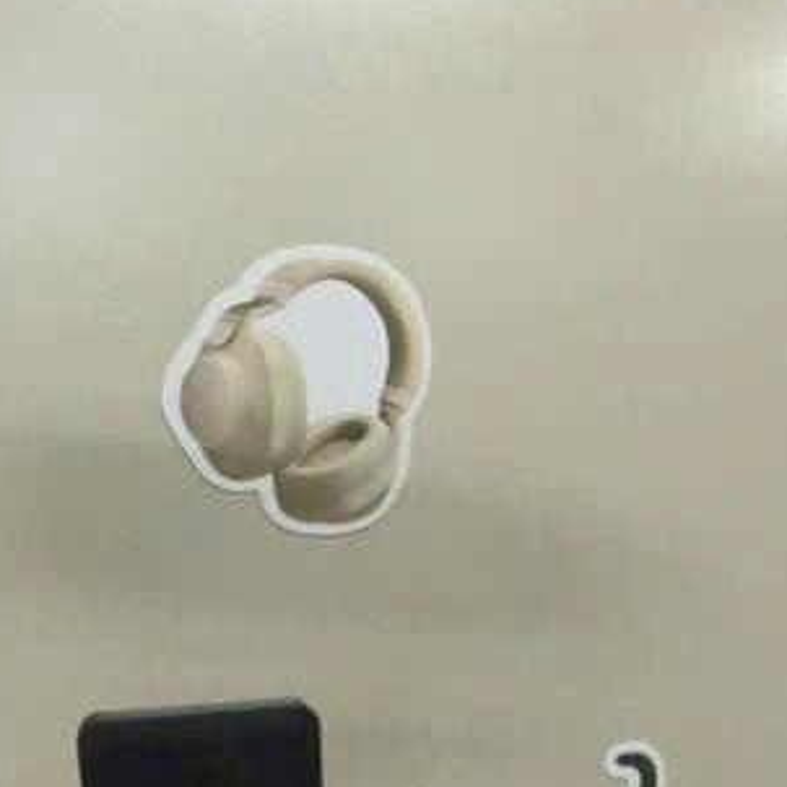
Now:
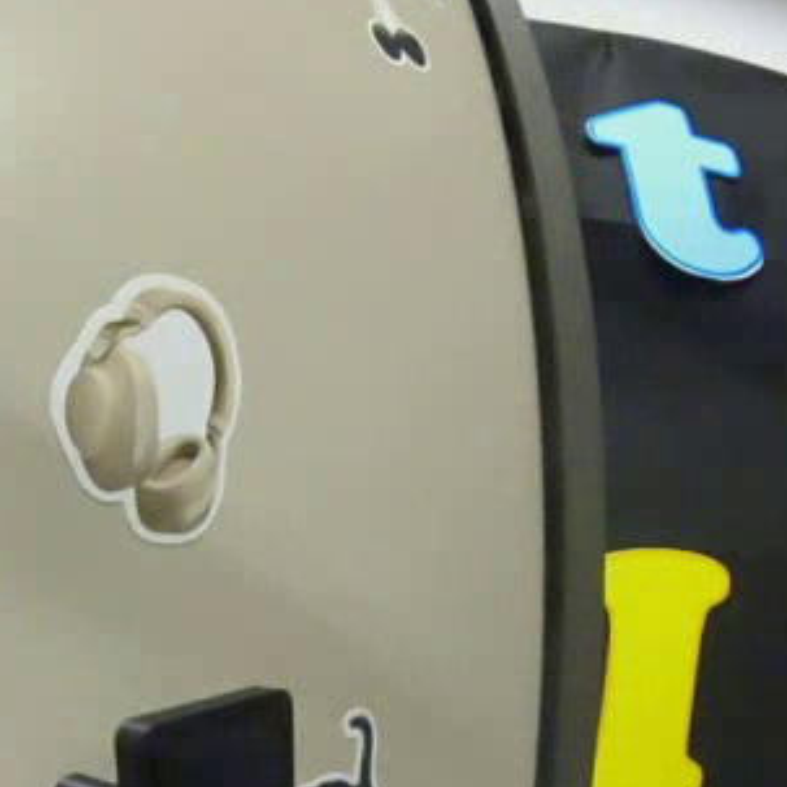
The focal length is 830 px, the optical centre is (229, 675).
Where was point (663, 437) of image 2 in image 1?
out of view
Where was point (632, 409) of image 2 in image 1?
hidden
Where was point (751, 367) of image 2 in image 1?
out of view
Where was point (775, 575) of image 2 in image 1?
out of view
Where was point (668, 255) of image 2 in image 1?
out of view
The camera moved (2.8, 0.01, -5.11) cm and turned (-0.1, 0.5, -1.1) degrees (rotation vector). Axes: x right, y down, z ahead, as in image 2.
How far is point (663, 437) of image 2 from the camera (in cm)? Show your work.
Match in image 1: out of view, so can't triangulate
Estimated depth ≈ 71.5 cm
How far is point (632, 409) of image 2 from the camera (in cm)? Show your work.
Match in image 1: hidden, so can't triangulate
Estimated depth ≈ 71.3 cm
